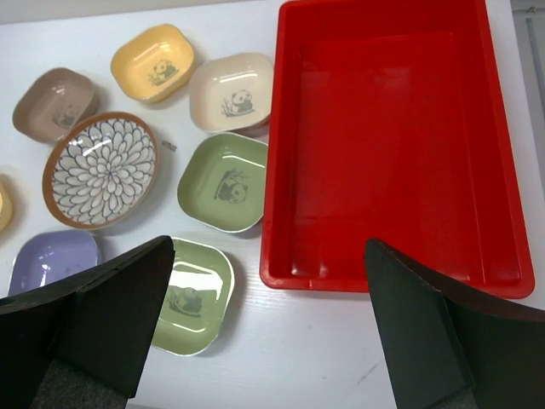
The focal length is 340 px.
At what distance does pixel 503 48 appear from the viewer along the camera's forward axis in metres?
0.51

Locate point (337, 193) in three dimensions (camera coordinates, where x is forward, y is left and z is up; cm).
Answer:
(48.0, -8.2, 1.2)

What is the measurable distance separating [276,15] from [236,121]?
22.5 centimetres

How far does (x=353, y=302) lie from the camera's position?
43.4cm

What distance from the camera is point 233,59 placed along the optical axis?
587mm

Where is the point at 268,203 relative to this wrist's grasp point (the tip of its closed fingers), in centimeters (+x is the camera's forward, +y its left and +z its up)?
(26.9, 0.8, 1.8)

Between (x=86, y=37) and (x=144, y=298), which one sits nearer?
(x=144, y=298)

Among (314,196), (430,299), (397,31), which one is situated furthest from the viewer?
(397,31)

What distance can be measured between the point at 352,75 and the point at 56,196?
0.52 metres

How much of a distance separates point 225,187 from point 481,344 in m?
0.47

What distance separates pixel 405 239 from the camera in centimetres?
44.5

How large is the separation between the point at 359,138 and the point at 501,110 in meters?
0.18

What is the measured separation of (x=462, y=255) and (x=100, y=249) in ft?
1.70

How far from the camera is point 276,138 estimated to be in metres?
0.45

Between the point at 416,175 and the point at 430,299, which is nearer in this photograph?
the point at 430,299

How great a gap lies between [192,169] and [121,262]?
16.75 inches

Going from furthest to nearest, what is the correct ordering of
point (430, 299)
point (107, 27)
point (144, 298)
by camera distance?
point (107, 27) > point (144, 298) > point (430, 299)

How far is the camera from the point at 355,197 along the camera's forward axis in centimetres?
47.4

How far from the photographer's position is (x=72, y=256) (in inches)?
20.42

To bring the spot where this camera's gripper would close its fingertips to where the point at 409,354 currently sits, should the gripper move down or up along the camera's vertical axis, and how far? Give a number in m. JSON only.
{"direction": "down", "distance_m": 0.026}

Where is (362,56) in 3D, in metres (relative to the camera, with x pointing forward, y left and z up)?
(0.547, -0.135, 0.239)

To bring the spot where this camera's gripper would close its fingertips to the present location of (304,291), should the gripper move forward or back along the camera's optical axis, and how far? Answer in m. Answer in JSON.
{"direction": "forward", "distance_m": 0.299}

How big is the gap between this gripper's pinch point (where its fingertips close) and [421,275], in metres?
0.07

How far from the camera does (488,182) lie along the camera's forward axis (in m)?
0.41

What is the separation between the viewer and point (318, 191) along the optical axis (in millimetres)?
486

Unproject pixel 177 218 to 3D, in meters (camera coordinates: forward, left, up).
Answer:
(0.515, 0.158, -0.025)
